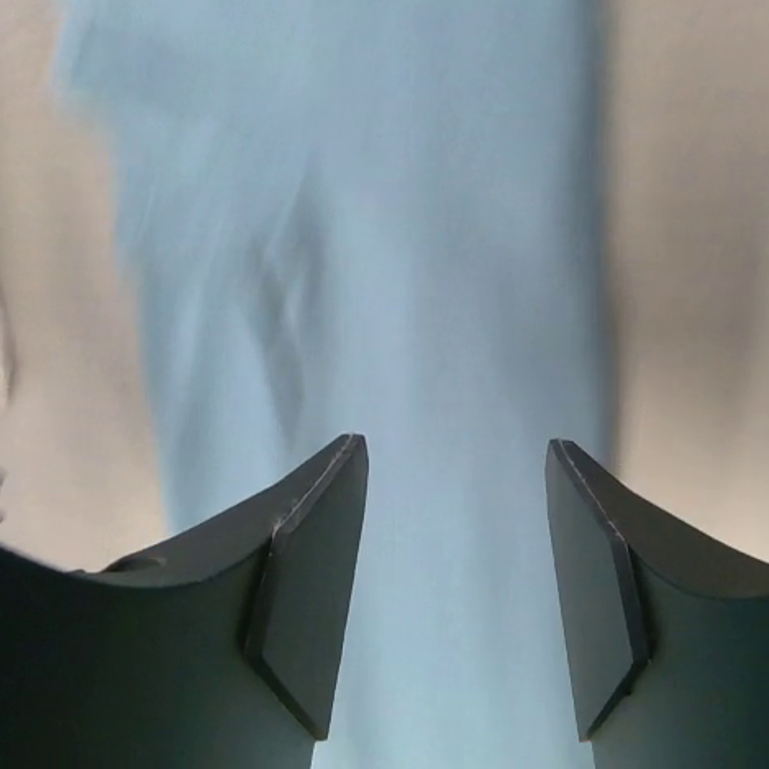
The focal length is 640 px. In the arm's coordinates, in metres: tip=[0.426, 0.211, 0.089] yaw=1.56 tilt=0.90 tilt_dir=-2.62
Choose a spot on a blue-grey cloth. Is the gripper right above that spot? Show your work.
Blue-grey cloth: pixel (358, 177)
Where the gripper would land: (571, 406)
Gap right in the image ≈ -0.085 m
Gap up in the image ≈ 0.077 m
Image right, in the arm's axes = (cos(yaw), sin(yaw)) = (cos(1.56), sin(1.56)) = (0.011, 1.000)
Image up, in the arm's axes = (-sin(yaw), cos(yaw)) = (-1.000, 0.011)
Move = gap right * image right + gap up * image up = -0.085 * (0.011, 1.000) + 0.077 * (-1.000, 0.011) = (-0.078, -0.084) m
New position = tip + move = (0.426, 0.211) + (-0.078, -0.084) = (0.348, 0.127) m
Length of the move = sqrt((-0.078)^2 + (-0.084)^2) = 0.115 m
Lined up (within 0.02 m)? 0.115 >= 0.02, so no
